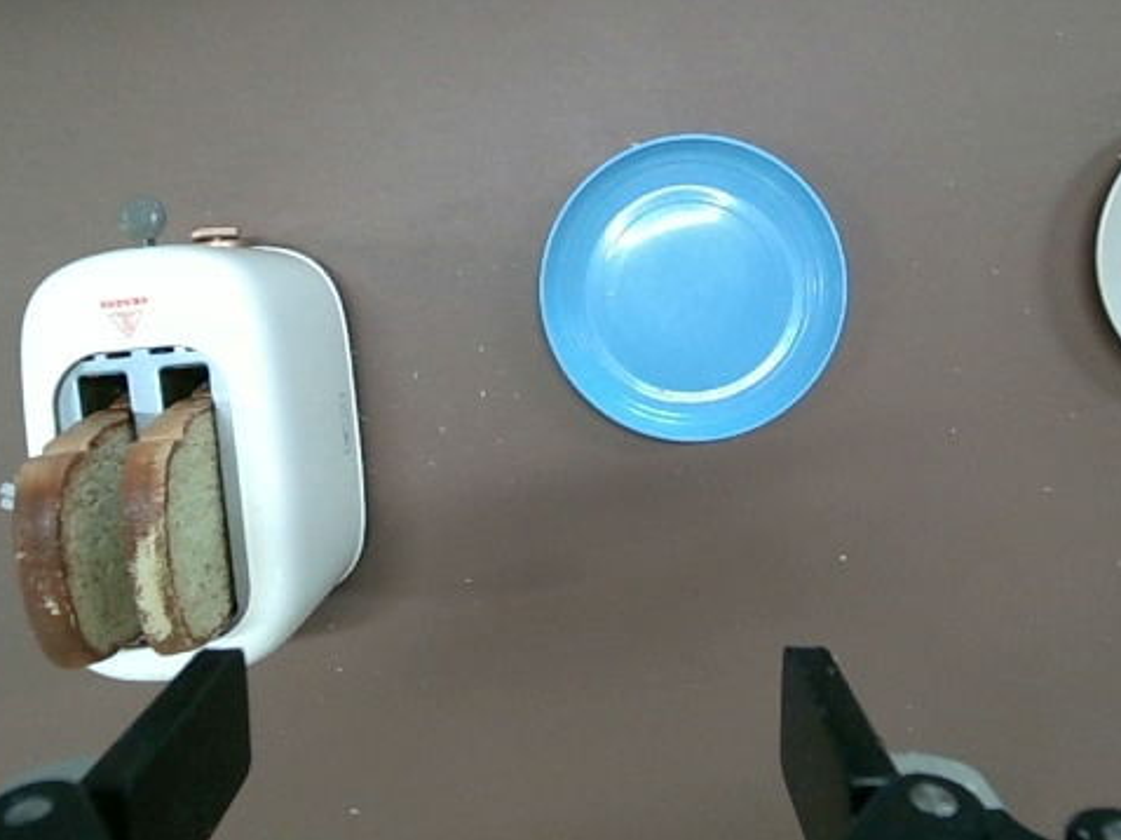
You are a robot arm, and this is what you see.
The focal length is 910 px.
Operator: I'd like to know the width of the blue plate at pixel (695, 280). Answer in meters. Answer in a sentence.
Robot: The real width of the blue plate at pixel (695, 280) is roughly 0.197 m.
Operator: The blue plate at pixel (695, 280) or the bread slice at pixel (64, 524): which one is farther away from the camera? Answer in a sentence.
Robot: Given the blue plate at pixel (695, 280) and the bread slice at pixel (64, 524), the farther one from the lens is the blue plate.
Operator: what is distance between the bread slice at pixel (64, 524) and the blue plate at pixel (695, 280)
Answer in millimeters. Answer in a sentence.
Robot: The actual distance between the bread slice at pixel (64, 524) and the blue plate at pixel (695, 280) is close to 386 mm.
